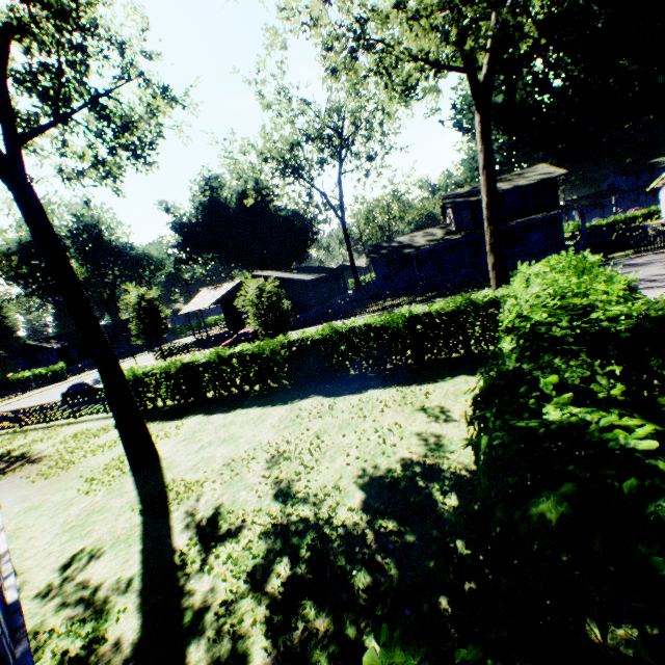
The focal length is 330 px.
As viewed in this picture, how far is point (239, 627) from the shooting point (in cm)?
440

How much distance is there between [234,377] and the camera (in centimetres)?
1491

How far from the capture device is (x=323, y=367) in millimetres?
13531

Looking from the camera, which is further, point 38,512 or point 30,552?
point 38,512

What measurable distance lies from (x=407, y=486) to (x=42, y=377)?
180 feet

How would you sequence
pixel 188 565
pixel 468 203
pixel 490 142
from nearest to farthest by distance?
pixel 188 565 < pixel 490 142 < pixel 468 203

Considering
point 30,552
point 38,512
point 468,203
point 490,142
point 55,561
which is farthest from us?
point 468,203

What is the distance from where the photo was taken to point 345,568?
4.87 meters

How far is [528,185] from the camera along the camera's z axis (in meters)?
34.6

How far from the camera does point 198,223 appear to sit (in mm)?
56594

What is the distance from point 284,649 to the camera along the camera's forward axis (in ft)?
13.2

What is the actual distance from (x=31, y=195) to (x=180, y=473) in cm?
861

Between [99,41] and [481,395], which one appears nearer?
[481,395]

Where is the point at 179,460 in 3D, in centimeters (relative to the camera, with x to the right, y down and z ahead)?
(-465, 389, 1009)

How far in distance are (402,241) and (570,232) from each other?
30.2 metres

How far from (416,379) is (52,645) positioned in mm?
10107

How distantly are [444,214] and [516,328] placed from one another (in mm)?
46690

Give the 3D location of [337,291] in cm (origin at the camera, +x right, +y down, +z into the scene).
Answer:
(68, -600, 4859)

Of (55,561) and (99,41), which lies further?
(99,41)

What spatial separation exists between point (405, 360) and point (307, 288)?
25.1 metres

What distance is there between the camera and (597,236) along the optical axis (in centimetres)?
3612

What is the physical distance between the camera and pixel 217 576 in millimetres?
5336

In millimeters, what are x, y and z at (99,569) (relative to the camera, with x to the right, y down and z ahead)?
(-4390, 4468, 6258)
